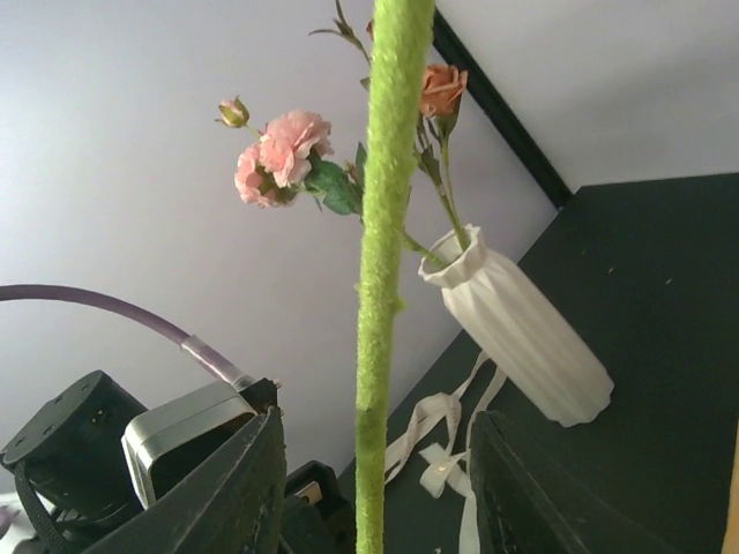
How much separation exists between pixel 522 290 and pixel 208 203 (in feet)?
1.513

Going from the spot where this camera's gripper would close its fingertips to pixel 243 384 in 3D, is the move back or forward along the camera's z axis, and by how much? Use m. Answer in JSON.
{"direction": "forward", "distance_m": 0.097}

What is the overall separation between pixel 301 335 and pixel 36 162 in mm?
434

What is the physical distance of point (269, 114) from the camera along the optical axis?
0.673 m

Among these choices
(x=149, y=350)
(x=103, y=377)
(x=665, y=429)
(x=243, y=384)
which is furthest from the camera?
(x=149, y=350)

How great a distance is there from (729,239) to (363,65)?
0.548m

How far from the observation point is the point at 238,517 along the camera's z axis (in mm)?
68

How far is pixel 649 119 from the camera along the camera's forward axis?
0.596m

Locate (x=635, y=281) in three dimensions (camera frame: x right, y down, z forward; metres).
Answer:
(0.339, 0.003, 0.561)

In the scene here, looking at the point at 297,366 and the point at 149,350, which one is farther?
the point at 297,366

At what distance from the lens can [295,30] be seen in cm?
67.0

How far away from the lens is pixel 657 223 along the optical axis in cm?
60.3

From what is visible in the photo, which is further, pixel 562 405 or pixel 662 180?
pixel 662 180

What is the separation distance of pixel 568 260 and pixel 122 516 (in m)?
0.650

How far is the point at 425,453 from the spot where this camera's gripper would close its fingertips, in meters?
0.559

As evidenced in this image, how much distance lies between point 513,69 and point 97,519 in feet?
2.468

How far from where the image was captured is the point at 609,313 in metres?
0.554

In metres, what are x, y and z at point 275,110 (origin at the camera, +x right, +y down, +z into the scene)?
(-0.134, -0.252, 0.675)

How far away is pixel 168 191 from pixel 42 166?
154 millimetres

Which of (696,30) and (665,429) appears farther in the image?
(696,30)

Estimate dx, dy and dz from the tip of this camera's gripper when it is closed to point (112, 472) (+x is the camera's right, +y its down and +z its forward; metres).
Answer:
(-0.126, 0.061, 0.122)

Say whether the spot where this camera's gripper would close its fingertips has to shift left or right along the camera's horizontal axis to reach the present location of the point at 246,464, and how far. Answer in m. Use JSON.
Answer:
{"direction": "left", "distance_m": 0.021}

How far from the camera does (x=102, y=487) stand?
0.709 ft

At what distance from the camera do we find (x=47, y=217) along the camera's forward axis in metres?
0.592

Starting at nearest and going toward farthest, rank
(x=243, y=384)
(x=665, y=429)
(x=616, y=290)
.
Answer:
(x=243, y=384)
(x=665, y=429)
(x=616, y=290)

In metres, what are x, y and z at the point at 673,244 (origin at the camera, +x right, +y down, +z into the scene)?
(0.385, -0.043, 0.557)

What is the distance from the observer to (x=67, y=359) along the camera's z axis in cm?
62.0
